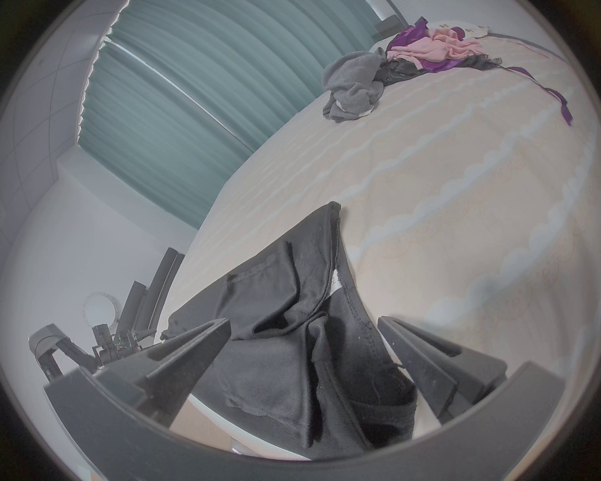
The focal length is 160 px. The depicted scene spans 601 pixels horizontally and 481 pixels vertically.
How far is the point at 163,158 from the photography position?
4.616ft

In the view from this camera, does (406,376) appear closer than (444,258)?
Yes

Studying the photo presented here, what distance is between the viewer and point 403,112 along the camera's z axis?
186 millimetres

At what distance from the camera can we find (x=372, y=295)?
0.352 feet

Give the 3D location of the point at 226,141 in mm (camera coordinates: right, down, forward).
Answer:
(-732, -996, 1386)

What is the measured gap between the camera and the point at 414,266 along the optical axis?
0.097 meters

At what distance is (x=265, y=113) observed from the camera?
121.6 centimetres

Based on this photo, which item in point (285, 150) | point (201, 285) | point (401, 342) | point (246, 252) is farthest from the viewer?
point (285, 150)

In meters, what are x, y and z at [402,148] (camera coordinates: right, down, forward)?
(0.120, -0.108, 0.155)

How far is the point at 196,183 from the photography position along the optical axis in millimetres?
1730

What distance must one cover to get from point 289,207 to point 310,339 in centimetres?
19.8

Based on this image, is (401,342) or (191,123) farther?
(191,123)

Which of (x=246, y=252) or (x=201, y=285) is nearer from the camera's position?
(x=246, y=252)

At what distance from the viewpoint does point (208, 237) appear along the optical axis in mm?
600

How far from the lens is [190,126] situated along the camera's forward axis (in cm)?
121.2

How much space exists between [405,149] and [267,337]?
0.241m

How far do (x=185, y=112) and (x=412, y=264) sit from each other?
1975 millimetres

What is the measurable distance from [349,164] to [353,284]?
0.548ft

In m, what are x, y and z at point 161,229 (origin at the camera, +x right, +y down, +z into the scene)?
(-1.960, -0.160, 1.867)

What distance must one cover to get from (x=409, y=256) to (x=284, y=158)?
0.440m

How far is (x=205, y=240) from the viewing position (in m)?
0.616

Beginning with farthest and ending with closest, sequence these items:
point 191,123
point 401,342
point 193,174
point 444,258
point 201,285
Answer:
point 193,174
point 191,123
point 201,285
point 444,258
point 401,342

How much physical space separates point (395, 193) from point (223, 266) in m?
0.334
